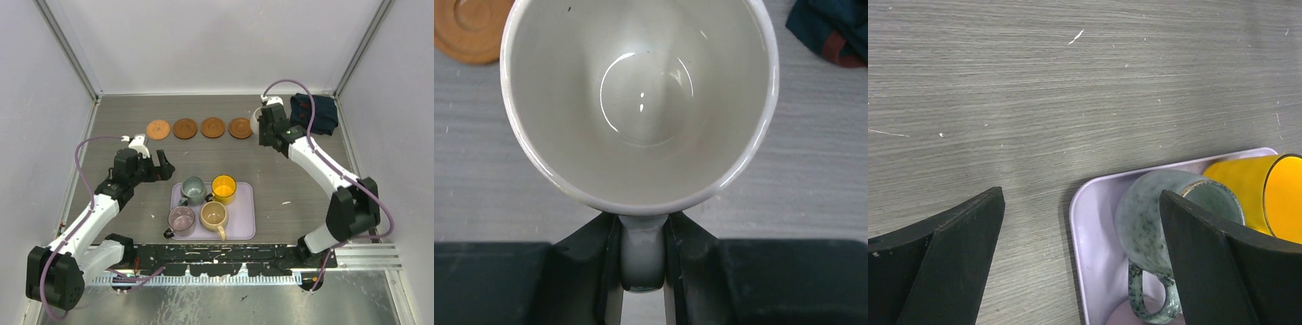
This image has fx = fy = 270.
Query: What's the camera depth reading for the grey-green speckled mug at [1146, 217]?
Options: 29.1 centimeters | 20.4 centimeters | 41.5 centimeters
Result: 20.4 centimeters
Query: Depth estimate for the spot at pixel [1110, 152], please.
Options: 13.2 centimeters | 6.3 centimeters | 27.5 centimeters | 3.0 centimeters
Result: 27.5 centimeters
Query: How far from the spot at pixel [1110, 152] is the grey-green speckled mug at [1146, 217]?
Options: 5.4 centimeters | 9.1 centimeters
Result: 9.1 centimeters
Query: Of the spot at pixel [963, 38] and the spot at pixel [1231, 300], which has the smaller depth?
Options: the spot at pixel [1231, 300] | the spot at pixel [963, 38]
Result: the spot at pixel [1231, 300]
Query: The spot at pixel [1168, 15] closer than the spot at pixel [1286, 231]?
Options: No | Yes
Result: No
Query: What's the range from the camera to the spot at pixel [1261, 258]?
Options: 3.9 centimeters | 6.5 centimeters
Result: 6.5 centimeters
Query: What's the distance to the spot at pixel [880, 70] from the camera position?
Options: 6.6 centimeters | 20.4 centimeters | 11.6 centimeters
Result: 20.4 centimeters
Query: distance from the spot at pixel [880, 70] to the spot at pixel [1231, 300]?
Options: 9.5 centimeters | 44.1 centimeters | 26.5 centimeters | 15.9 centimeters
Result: 26.5 centimeters
